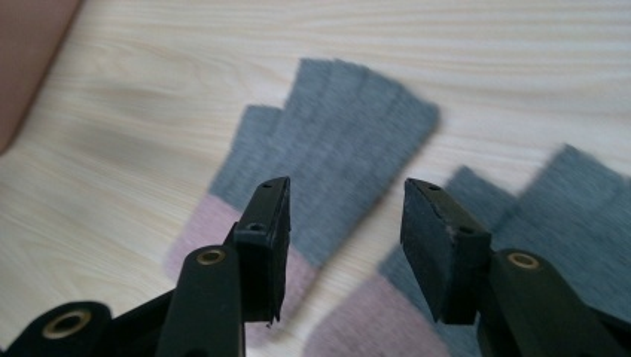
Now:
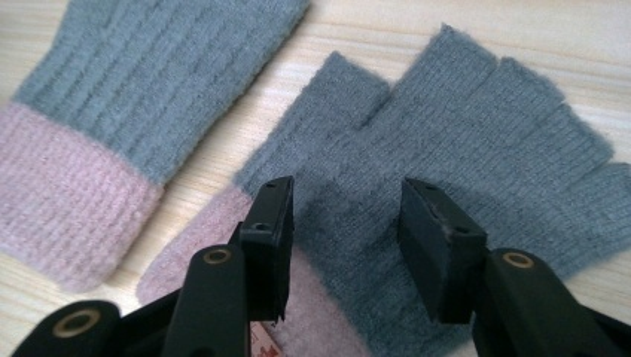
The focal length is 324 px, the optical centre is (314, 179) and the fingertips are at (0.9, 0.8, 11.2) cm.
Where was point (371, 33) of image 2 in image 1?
[492, 145]
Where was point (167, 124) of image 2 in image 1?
[323, 218]
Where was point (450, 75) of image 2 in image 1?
[575, 191]
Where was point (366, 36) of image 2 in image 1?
[488, 147]
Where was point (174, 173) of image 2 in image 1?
[328, 258]
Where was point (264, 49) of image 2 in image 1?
[399, 159]
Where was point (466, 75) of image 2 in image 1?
[592, 192]
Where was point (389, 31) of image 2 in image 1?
[510, 145]
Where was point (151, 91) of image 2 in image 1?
[308, 190]
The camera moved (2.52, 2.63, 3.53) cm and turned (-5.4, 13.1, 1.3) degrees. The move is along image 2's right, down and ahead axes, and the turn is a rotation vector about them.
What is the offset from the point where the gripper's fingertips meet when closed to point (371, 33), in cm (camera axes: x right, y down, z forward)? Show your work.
Same point in image 1: (492, 145)
Lens distortion: small
With the camera's turn undone = (492, 145) rotated by (5.4, -13.1, -1.3) degrees = (406, 115)
Parallax in y = 115 - 33 = 82 px
Pixels from centre = 115 - 179 = -64 px
Depth = (focal length * move down - pixels from centre * move ahead) / parallax = (324 * 2.63 - (-64) * 3.53) / 82 = (852.12 - (-225.92)) / 82 = 1078.04 / 82 = 13.1 cm
Right of the camera = (x - centre x) * depth / focal length = (371 - 314) * 13.1 / 324 = 2.3 cm
Down from the camera = (y - centre y) * depth / focal length = (33 - 179) * 13.1 / 324 = -5.9 cm
Offset = (right, down, depth) - fingertips = (2.3, -5.9, 13.1) - (0.9, 0.8, 11.2) = (1.4, -6.7, 1.9) cm
Between the fingers? no
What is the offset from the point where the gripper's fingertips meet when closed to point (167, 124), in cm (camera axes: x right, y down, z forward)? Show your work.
Same point in image 1: (323, 218)
Lens distortion: small
With the camera's turn undone = (323, 218) rotated by (5.4, -13.1, -1.3) degrees = (249, 188)
Parallax in x = 249 - 167 = 82 px
Pixels from centre = 249 - 314 = -65 px
Depth = (focal length * move right - pixels from centre * move ahead) / parallax = (324 * 2.52 - (-65) * 3.53) / 82 = (816.48 - (-229.45)) / 82 = 1045.93 / 82 = 12.8 cm
Right of the camera = (x - centre x) * depth / focal length = (167 - 314) * 12.8 / 324 = -5.8 cm
Down from the camera = (y - centre y) * depth / focal length = (124 - 179) * 12.8 / 324 = -2.2 cm
Offset = (right, down, depth) - fingertips = (-5.8, -2.2, 12.8) - (0.9, 0.8, 11.2) = (-6.7, -3.0, 1.6) cm
Between the fingers? no
